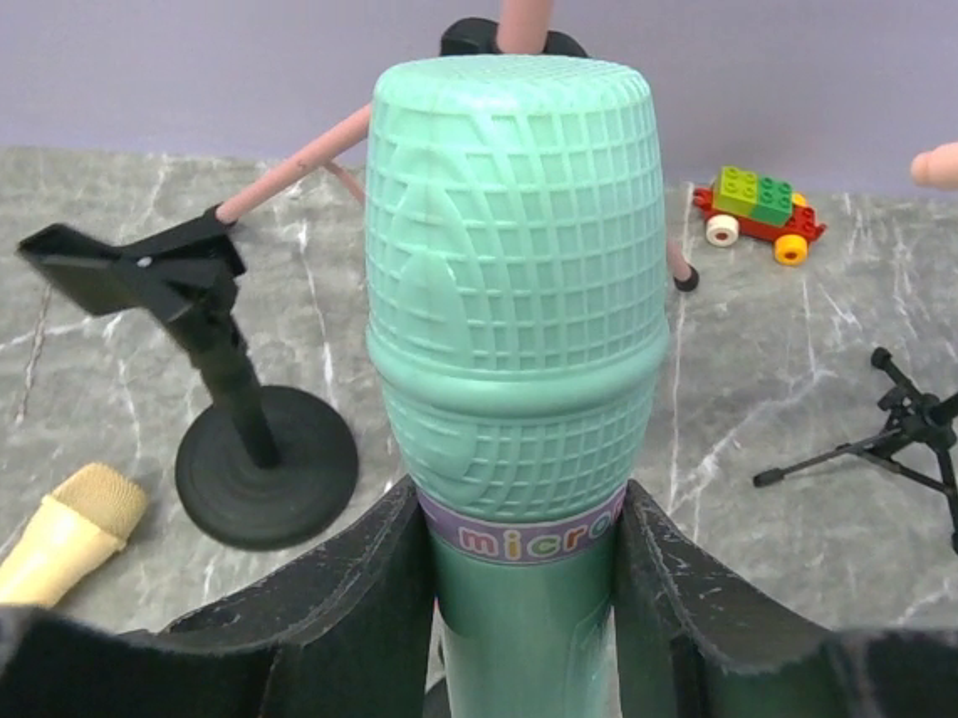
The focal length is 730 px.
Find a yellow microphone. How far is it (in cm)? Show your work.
Position in the image: (62, 537)
Edge pixels: (27, 525), (91, 573)
Size in pixels = sqrt((91 - 27)**2 + (573 - 525)**2) = 80 px
Physical size ~ 4.1 cm
Depth = focal length * physical size / size in pixels = 730 * 4.1 / 80 = 37.4 cm
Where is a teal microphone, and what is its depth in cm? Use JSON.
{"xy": [515, 302], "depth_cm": 9.2}
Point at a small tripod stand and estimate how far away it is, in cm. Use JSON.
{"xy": [926, 437], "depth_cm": 50.0}
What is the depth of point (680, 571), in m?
0.10
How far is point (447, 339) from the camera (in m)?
0.10
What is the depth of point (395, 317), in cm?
9.8
